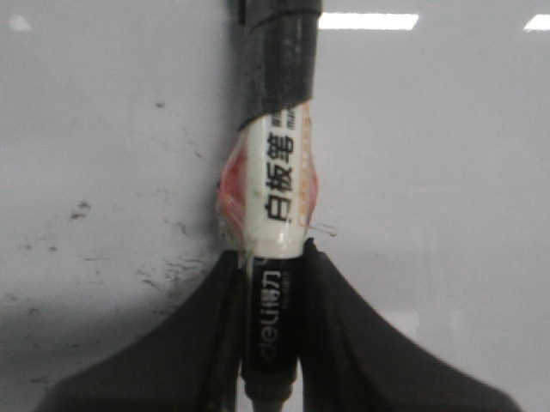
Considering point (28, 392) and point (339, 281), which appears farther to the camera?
point (28, 392)

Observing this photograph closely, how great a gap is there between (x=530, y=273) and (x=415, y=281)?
0.044 m

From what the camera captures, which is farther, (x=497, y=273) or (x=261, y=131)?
(x=497, y=273)

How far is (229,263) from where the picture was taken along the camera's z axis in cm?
11.2

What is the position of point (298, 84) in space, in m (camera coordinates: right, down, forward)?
(0.006, -0.026, 0.109)

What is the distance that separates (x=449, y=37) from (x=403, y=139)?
32mm

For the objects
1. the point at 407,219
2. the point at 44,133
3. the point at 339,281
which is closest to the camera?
the point at 339,281

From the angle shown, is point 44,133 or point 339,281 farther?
point 44,133

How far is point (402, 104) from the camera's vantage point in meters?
0.130

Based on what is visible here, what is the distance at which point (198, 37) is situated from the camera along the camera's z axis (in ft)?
0.388

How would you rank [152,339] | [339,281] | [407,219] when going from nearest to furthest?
[152,339]
[339,281]
[407,219]

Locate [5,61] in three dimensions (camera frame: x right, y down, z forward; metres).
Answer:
(-0.073, -0.034, 0.115)

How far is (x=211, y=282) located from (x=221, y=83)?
57 millimetres

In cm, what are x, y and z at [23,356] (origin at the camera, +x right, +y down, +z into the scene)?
(-8.6, 5.8, 14.4)

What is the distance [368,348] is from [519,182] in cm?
10.0

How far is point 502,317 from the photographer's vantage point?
161 mm

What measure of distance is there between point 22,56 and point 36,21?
10 millimetres

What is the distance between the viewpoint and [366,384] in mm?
63

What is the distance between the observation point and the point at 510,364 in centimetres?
16.9

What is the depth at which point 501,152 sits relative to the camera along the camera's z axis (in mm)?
139

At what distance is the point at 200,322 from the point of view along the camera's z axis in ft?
0.272

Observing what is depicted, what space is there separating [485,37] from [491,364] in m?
0.124

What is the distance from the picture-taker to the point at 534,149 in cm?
14.0
